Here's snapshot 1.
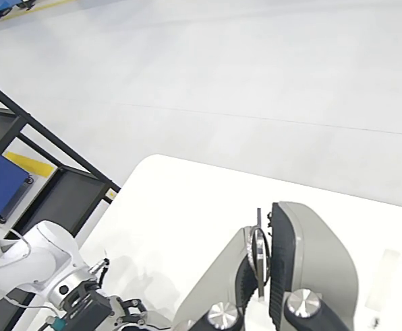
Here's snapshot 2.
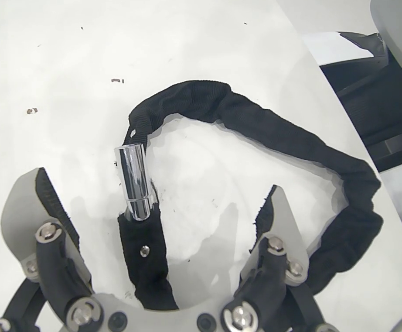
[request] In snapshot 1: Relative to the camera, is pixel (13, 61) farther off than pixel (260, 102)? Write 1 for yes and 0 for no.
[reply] 1
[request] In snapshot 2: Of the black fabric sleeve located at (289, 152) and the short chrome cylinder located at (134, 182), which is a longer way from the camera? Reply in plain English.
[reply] Ranking the black fabric sleeve located at (289, 152) and the short chrome cylinder located at (134, 182) by depth, the farther comes out as the black fabric sleeve.
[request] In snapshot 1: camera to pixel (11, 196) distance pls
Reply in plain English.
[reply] Looking through the camera, pixel (11, 196) is about 2.27 m away.
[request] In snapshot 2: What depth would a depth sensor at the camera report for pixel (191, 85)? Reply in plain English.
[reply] The camera is separated from pixel (191, 85) by 0.18 m.
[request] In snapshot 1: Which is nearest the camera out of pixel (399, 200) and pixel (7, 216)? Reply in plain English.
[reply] Between pixel (399, 200) and pixel (7, 216), the one that comes first in depth is pixel (399, 200).
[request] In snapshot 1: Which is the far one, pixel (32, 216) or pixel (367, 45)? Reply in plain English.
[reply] Comparing how far pixel (32, 216) and pixel (367, 45) are from the camera, the farther is pixel (367, 45).
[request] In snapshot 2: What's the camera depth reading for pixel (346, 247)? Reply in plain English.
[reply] The camera is separated from pixel (346, 247) by 0.16 m.
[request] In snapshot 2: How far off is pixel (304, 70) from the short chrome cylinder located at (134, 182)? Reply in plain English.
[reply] The actual distance between the short chrome cylinder located at (134, 182) and pixel (304, 70) is close to 0.21 m.
